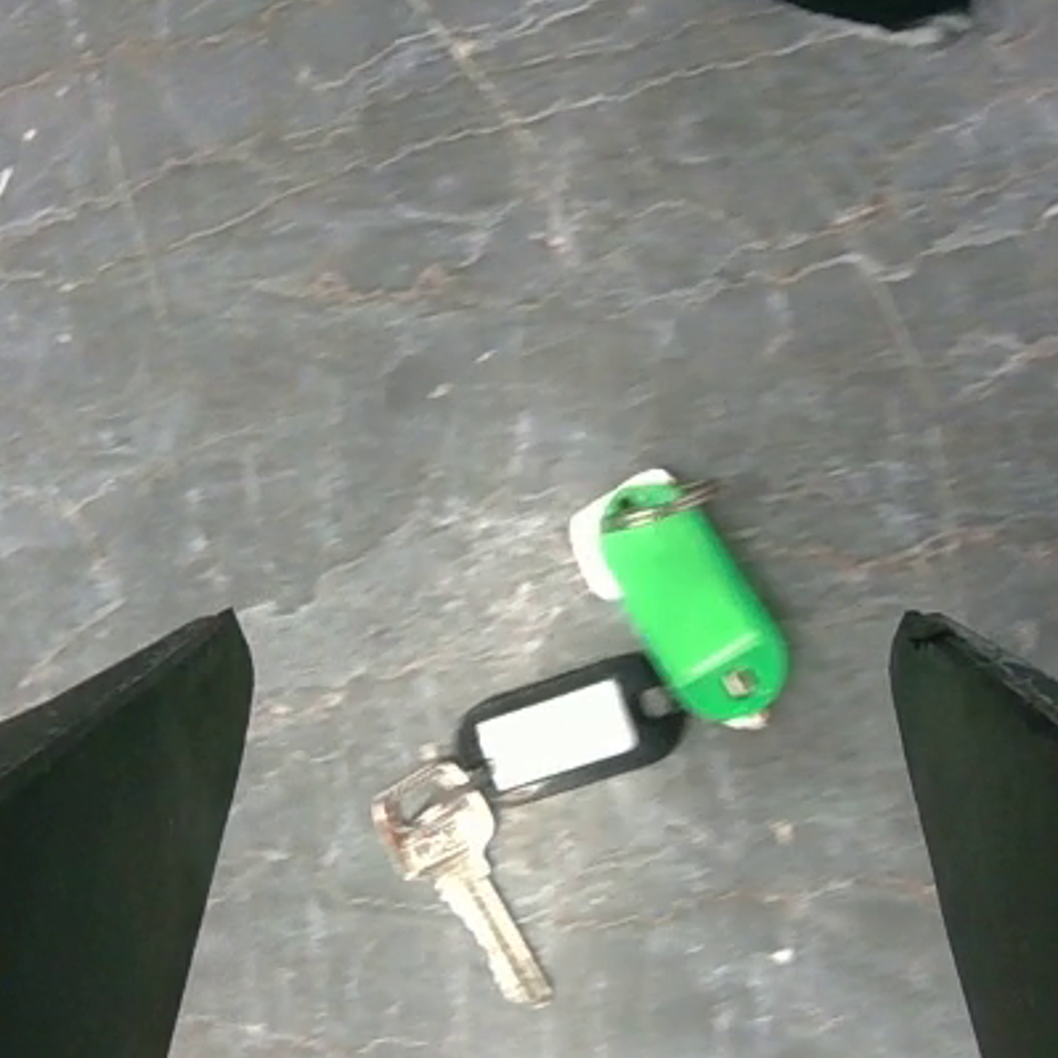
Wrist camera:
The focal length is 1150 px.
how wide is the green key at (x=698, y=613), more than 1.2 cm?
Yes
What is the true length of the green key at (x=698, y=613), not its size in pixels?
4.9 cm
